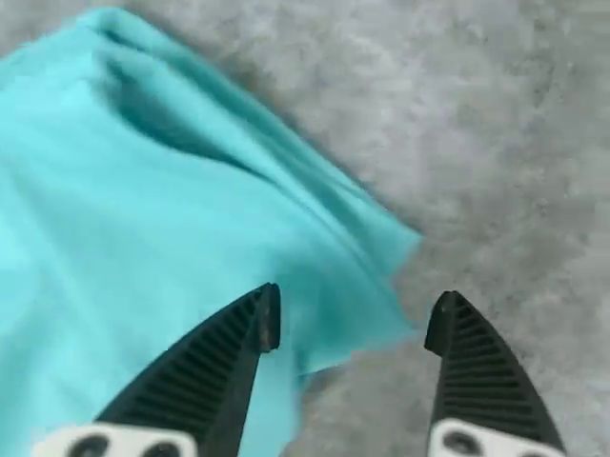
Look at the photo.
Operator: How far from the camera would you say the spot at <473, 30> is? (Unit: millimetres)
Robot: Around 125 mm
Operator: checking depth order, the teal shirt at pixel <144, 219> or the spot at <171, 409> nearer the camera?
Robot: The spot at <171, 409>
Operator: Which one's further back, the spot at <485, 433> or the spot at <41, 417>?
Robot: The spot at <41, 417>
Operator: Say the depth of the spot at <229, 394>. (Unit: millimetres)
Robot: Around 90 mm
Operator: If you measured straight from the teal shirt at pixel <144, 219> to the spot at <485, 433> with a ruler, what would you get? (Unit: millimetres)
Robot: Around 106 mm
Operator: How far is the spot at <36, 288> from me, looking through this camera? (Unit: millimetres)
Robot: Around 135 mm
